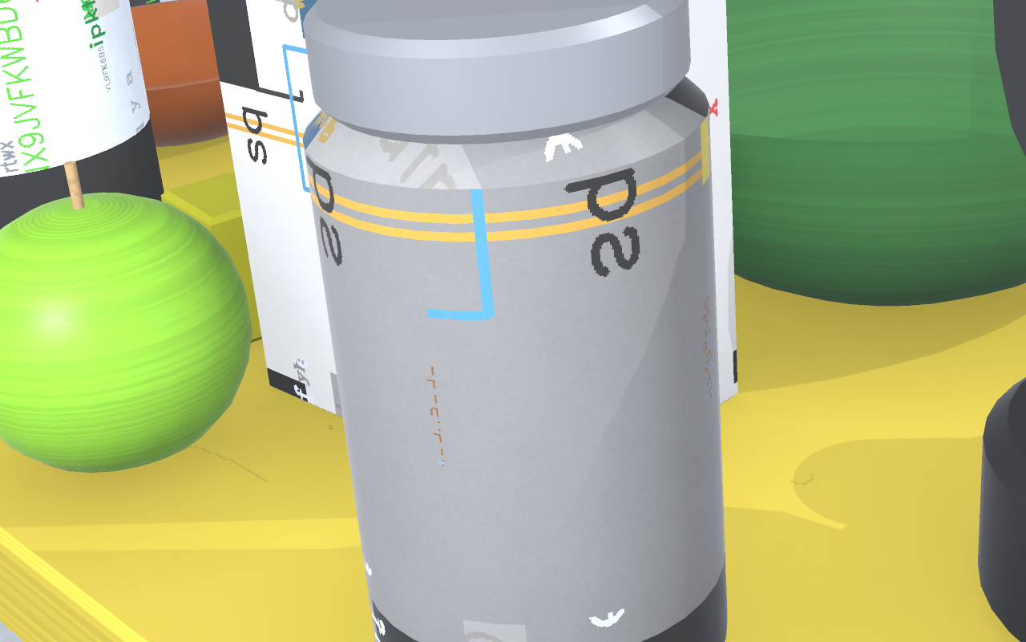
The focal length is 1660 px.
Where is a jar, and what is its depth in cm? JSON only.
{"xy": [523, 315], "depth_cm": 23.9}
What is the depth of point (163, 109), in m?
0.551
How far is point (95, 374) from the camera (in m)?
0.342
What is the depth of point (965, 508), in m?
0.333
